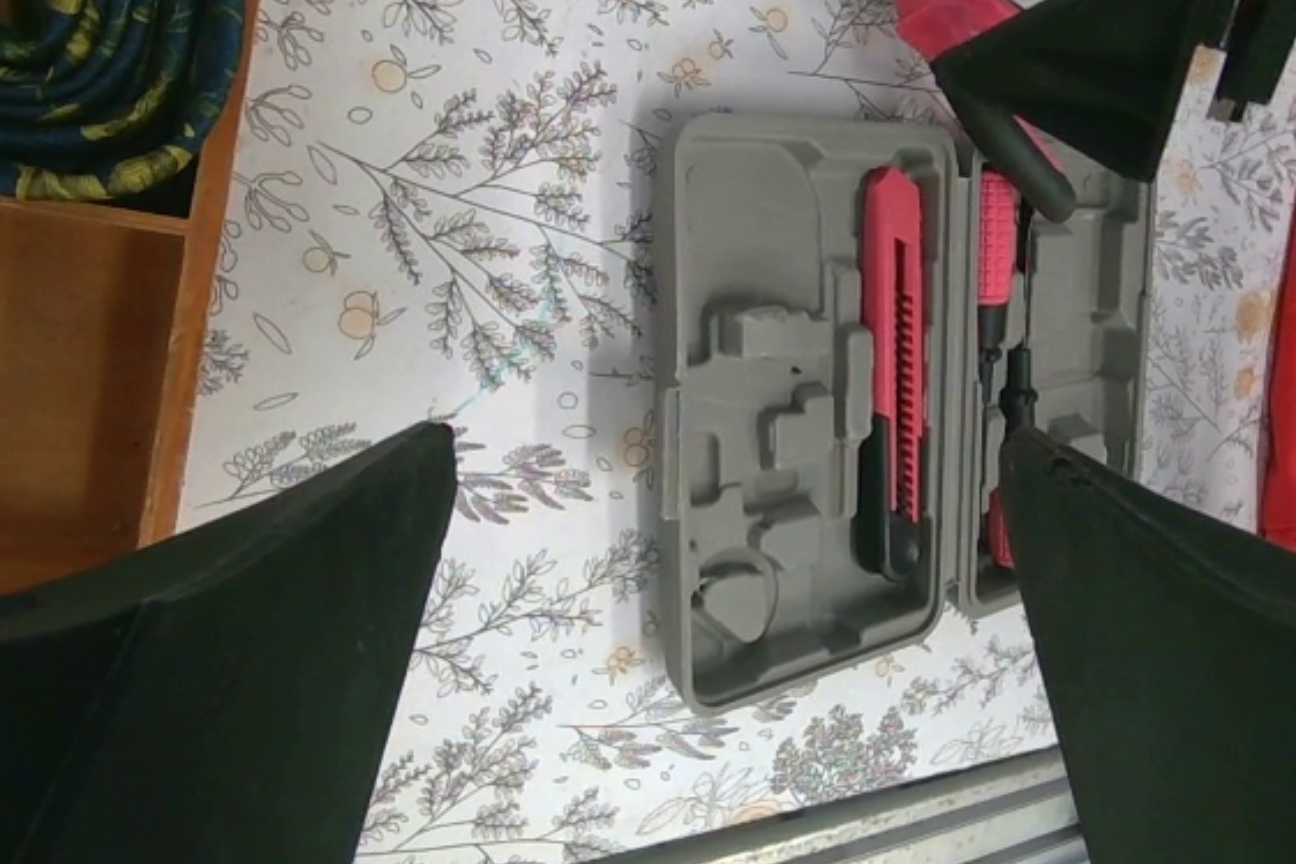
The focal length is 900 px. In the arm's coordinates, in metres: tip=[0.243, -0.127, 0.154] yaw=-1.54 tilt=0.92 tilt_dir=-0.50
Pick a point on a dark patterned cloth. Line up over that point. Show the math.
Dark patterned cloth: at (121, 51)
Going straight down, the gripper lands at: (463, 341)
Offset right in the image: about -0.080 m
Offset up in the image: about 0.070 m
Image right, in the arm's axes = (cos(yaw), sin(yaw)) = (cos(-1.54), sin(-1.54)) = (0.031, -1.000)
Image up, in the arm's axes = (-sin(yaw), cos(yaw)) = (1.000, 0.031)
Move = offset right * image right + offset up * image up = -0.080 * (0.031, -1.000) + 0.070 * (1.000, 0.031) = (0.068, 0.082) m
Goal = tip + move = (0.243, -0.127) + (0.068, 0.082) = (0.311, -0.045) m
Length of the move = sqrt(0.068^2 + 0.082^2) = 0.107 m
Lined up already (within 0.02 m)? 0.107 >= 0.02, so no
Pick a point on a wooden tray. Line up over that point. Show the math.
Wooden tray: at (105, 287)
Going straight down, the gripper lands at: (463, 341)
Offset right in the image: about -0.087 m
Offset up in the image: about 0.020 m
Image right, in the arm's axes = (cos(yaw), sin(yaw)) = (cos(-1.54), sin(-1.54)) = (0.031, -1.000)
Image up, in the arm's axes = (-sin(yaw), cos(yaw)) = (1.000, 0.031)
Move = offset right * image right + offset up * image up = -0.087 * (0.031, -1.000) + 0.020 * (1.000, 0.031) = (0.017, 0.088) m
Goal = tip + move = (0.243, -0.127) + (0.017, 0.088) = (0.260, -0.039) m
Length of the move = sqrt(0.017^2 + 0.088^2) = 0.090 m
Lined up already (within 0.02 m)? 0.090 >= 0.02, so no
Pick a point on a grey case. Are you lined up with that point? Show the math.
Grey case: at (772, 606)
Going straight down, the gripper lands at: (463, 341)
Offset right in the image: about 0.107 m
Offset up in the image: about -0.105 m
Image right, in the arm's axes = (cos(yaw), sin(yaw)) = (cos(-1.54), sin(-1.54)) = (0.031, -1.000)
Image up, in the arm's axes = (-sin(yaw), cos(yaw)) = (1.000, 0.031)
Move = offset right * image right + offset up * image up = 0.107 * (0.031, -1.000) + (-0.105) * (1.000, 0.031) = (-0.102, -0.110) m
Goal = tip + move = (0.243, -0.127) + (-0.102, -0.110) = (0.141, -0.237) m
Length of the move = sqrt((-0.102)^2 + (-0.110)^2) = 0.150 m
Lined up (within 0.02 m)? 0.150 >= 0.02, so no
